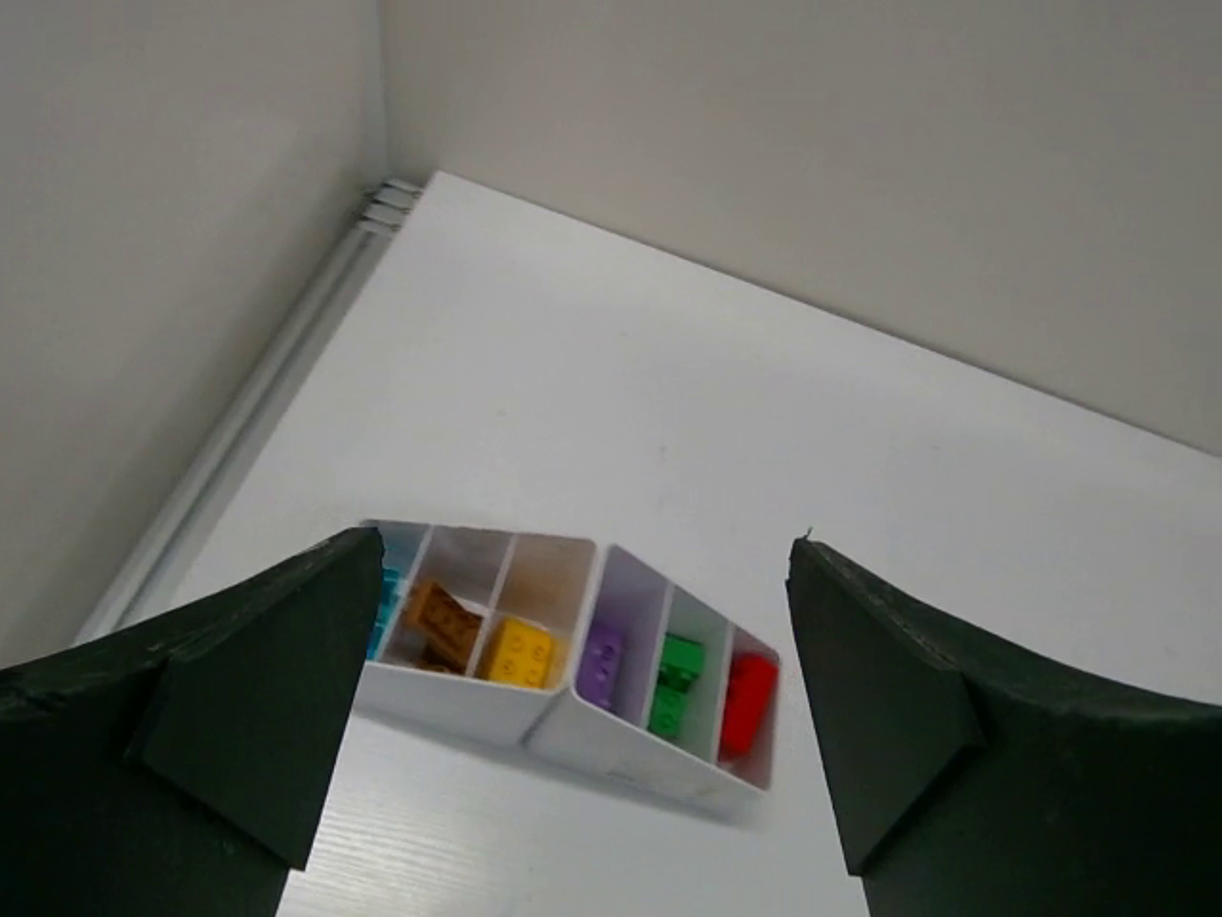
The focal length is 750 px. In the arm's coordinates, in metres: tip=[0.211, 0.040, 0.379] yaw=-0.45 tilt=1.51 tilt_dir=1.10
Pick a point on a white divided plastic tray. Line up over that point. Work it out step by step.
White divided plastic tray: at (548, 581)
Spot straight below the gripper: (434, 848)
Error right in the image ~ 0.047 m
Error up in the image ~ 0.148 m
Image right, in the arm's axes = (cos(yaw), sin(yaw)) = (cos(-0.45), sin(-0.45)) = (0.900, -0.435)
Image up, in the arm's axes = (-sin(yaw), cos(yaw)) = (0.435, 0.900)
Move = error right * image right + error up * image up = 0.047 * (0.900, -0.435) + 0.148 * (0.435, 0.900) = (0.107, 0.113) m
Goal = tip + move = (0.211, 0.040) + (0.107, 0.113) = (0.318, 0.153) m
Length of the move = sqrt(0.107**2 + 0.113**2) = 0.156 m
Lined up to begin with (within 0.02 m)? 0.156 >= 0.02, so no
